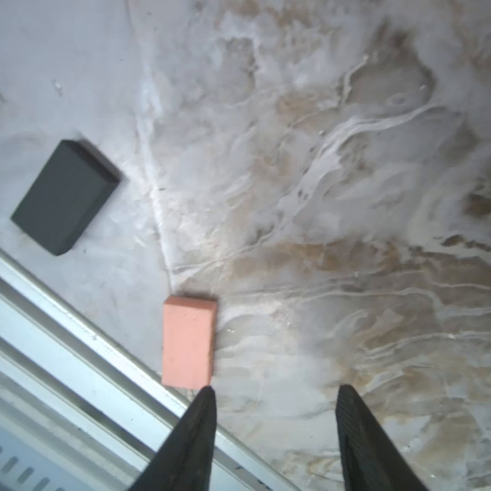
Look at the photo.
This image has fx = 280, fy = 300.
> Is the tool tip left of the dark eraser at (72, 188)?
nope
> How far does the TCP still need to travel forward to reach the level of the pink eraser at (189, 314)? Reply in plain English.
Along the gripper's pointing direction, the pink eraser at (189, 314) lies ahead of the fingertips by 4.2 centimetres.
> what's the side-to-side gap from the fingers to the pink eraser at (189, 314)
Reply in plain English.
In the left-right direction, the pink eraser at (189, 314) is displaced from the claw by 4.4 centimetres to the left.
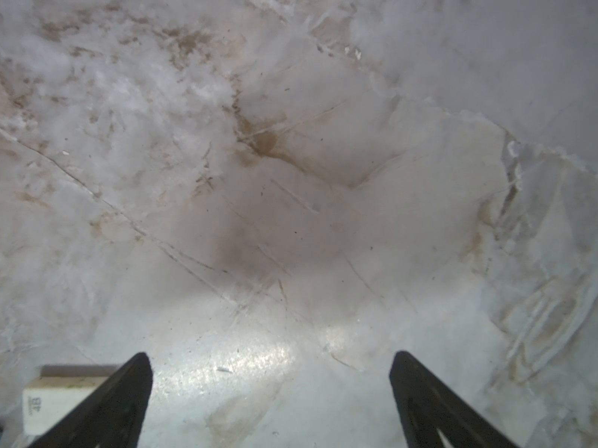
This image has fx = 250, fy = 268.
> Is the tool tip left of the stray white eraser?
nope
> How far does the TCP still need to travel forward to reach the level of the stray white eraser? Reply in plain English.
Along the gripper's pointing direction, the stray white eraser lies ahead of the fingertips by 1.5 centimetres.
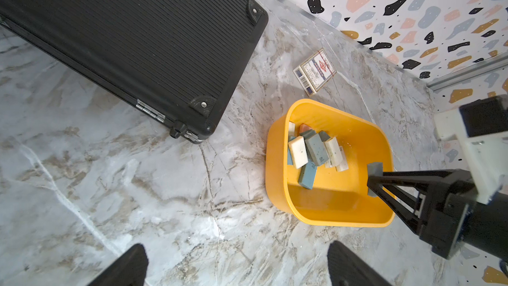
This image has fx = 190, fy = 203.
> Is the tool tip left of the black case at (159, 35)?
nope
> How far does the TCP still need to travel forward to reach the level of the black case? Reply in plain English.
Along the gripper's pointing direction, the black case lies ahead of the fingertips by 16.6 centimetres.
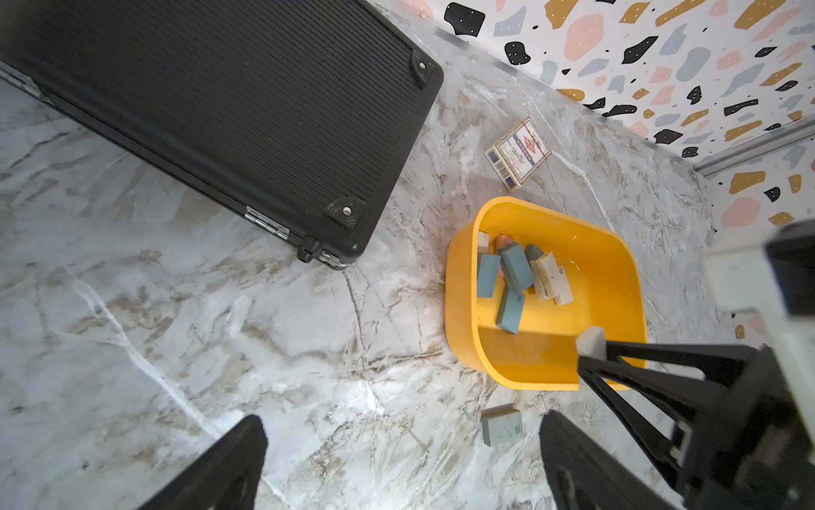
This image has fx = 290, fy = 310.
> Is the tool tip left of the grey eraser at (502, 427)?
yep
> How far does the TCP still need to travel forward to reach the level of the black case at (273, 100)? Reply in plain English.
Along the gripper's pointing direction, the black case lies ahead of the fingertips by 16.7 centimetres.
